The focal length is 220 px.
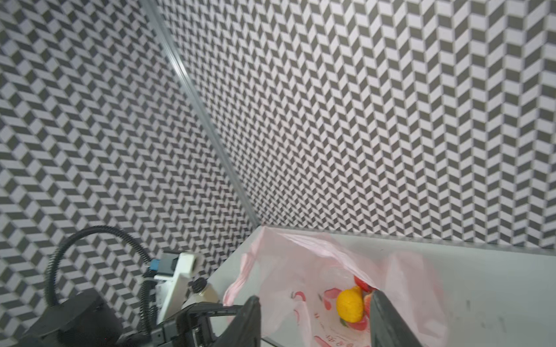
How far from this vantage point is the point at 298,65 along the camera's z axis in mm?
552

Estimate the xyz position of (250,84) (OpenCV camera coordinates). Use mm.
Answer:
(-76, -245, 663)

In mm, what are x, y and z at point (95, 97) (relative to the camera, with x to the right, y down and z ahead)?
(-512, -202, 675)

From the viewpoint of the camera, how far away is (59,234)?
61.9 centimetres

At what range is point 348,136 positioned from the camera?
1.876 ft

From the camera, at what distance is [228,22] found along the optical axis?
61.0cm

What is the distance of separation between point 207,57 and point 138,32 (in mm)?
245

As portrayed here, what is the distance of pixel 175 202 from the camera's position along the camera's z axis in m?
0.845

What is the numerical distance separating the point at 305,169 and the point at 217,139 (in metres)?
0.389

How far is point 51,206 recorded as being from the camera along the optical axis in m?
0.610

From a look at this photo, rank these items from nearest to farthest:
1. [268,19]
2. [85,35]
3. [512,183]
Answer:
1. [512,183]
2. [268,19]
3. [85,35]

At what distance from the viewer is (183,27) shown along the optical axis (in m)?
0.708

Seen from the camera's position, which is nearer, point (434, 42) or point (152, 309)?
point (152, 309)

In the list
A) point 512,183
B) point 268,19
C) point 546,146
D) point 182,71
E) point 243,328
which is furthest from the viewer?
point 182,71

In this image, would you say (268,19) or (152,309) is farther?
(268,19)

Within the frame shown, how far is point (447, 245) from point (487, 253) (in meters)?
0.078

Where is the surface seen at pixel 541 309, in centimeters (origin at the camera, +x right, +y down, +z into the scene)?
(46.8, 22.8, 34.9)

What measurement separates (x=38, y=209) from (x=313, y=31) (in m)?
0.774

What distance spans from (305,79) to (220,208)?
639 mm

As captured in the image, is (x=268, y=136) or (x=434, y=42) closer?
(x=434, y=42)

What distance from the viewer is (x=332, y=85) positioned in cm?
53.0

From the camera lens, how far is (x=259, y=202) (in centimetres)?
92.7

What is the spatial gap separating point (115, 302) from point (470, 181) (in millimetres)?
1007
